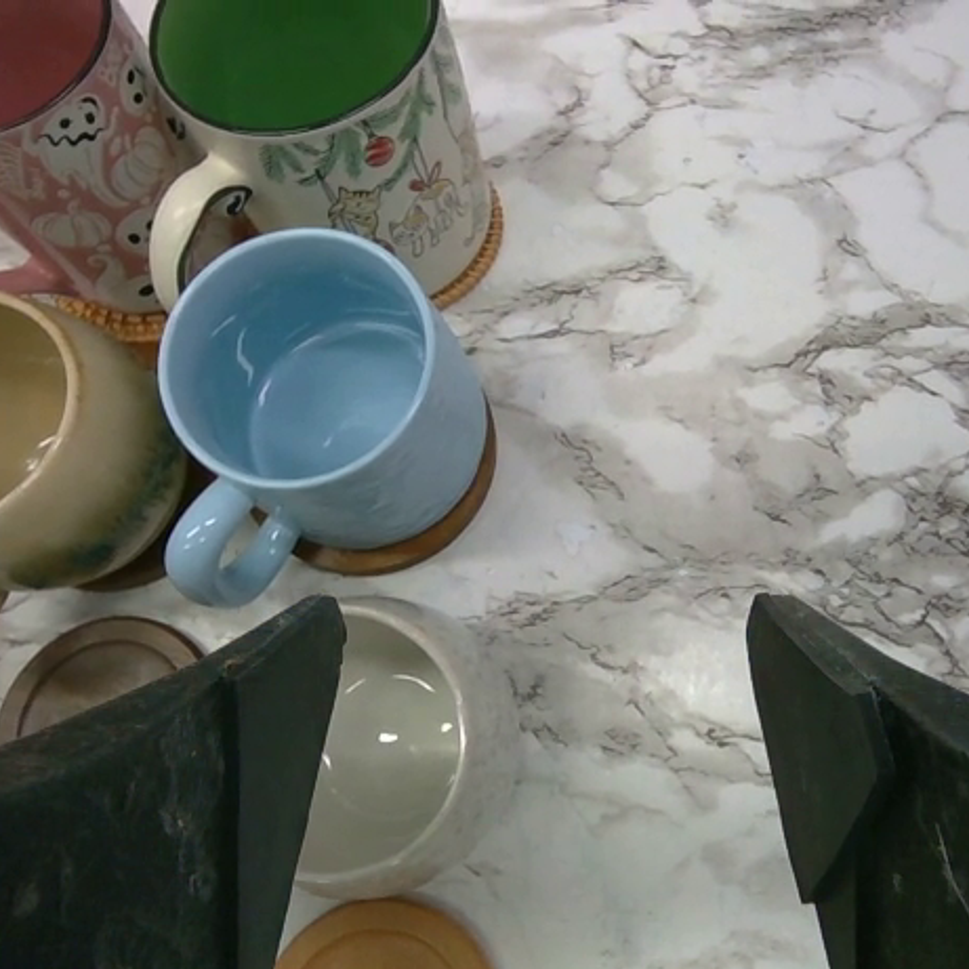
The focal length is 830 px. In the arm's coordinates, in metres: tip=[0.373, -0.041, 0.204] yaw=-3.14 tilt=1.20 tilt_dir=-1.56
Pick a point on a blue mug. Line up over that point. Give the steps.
Blue mug: pixel (318, 387)
Spot straight below the gripper: (570, 704)
Gap right in the picture ≈ -0.106 m
Gap up in the picture ≈ 0.129 m
Picture right, in the arm's axes = (cos(yaw), sin(yaw)) = (cos(-3.14), sin(-3.14)) = (-1.000, -0.002)
Picture up, in the arm's axes = (-sin(yaw), cos(yaw)) = (0.002, -1.000)
Move = gap right · picture right + gap up · picture up = -0.106 · (-1.000, -0.002) + 0.129 · (0.002, -1.000) = (0.106, -0.129) m
Goal = tip + move = (0.373, -0.041) + (0.106, -0.129) = (0.479, -0.170) m
Length of the move = √(0.106² + (-0.129)²) = 0.167 m
Lined up to begin with (within 0.02 m)? 0.167 ≥ 0.02, so no
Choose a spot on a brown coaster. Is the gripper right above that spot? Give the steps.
Brown coaster: pixel (104, 661)
Spot straight below the gripper: (570, 704)
Gap right in the picture ≈ -0.188 m
Gap up in the picture ≈ 0.017 m
Picture right, in the arm's axes = (cos(yaw), sin(yaw)) = (cos(-3.14), sin(-3.14)) = (-1.000, -0.002)
Picture up, in the arm's axes = (-sin(yaw), cos(yaw)) = (0.002, -1.000)
Move = gap right · picture right + gap up · picture up = -0.188 · (-1.000, -0.002) + 0.017 · (0.002, -1.000) = (0.188, -0.017) m
Goal = tip + move = (0.373, -0.041) + (0.188, -0.017) = (0.561, -0.058) m
Length of the move = √(0.188² + (-0.017)²) = 0.189 m
Lined up (within 0.02 m)? 0.189 ≥ 0.02, so no
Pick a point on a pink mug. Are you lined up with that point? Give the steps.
Pink mug: pixel (38, 116)
Spot straight below the gripper: (570, 704)
Gap right in the picture ≈ -0.164 m
Gap up in the picture ≈ 0.171 m
Picture right, in the arm's axes = (cos(yaw), sin(yaw)) = (cos(-3.14), sin(-3.14)) = (-1.000, -0.002)
Picture up, in the arm's axes = (-sin(yaw), cos(yaw)) = (0.002, -1.000)
Move = gap right · picture right + gap up · picture up = -0.164 · (-1.000, -0.002) + 0.171 · (0.002, -1.000) = (0.164, -0.171) m
Goal = tip + move = (0.373, -0.041) + (0.164, -0.171) = (0.537, -0.212) m
Length of the move = √(0.164² + (-0.171)²) = 0.237 m
Lined up (within 0.02 m)? 0.237 ≥ 0.02, so no
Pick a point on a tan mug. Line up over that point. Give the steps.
Tan mug: pixel (80, 410)
Spot straight below the gripper: (570, 704)
Gap right in the picture ≈ -0.155 m
Gap up in the picture ≈ 0.084 m
Picture right, in the arm's axes = (cos(yaw), sin(yaw)) = (cos(-3.14), sin(-3.14)) = (-1.000, -0.002)
Picture up, in the arm's axes = (-sin(yaw), cos(yaw)) = (0.002, -1.000)
Move = gap right · picture right + gap up · picture up = -0.155 · (-1.000, -0.002) + 0.084 · (0.002, -1.000) = (0.155, -0.084) m
Goal = tip + move = (0.373, -0.041) + (0.155, -0.084) = (0.528, -0.125) m
Length of the move = √(0.155² + (-0.084)²) = 0.176 m
Lined up to begin with (within 0.02 m)? 0.176 ≥ 0.02, so no
